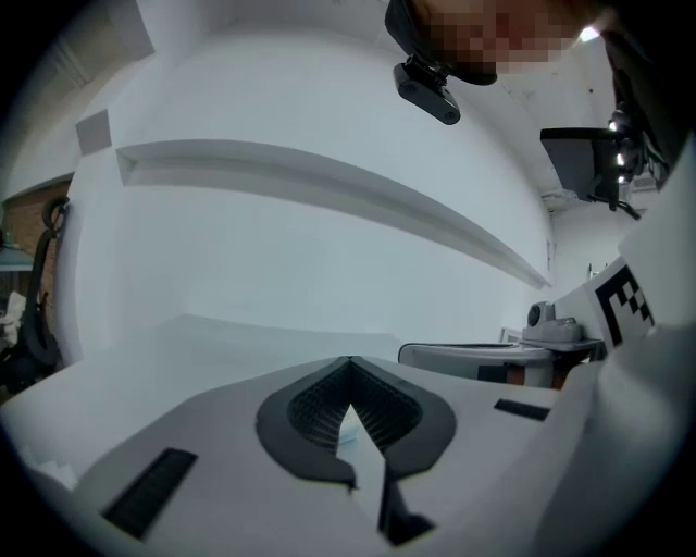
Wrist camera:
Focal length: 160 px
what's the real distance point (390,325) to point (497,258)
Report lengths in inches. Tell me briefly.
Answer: Close to 53.8 in.
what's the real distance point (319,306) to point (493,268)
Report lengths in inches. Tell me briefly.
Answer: Close to 63.0 in.
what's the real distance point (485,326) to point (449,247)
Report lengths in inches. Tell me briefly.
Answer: Close to 35.9 in.
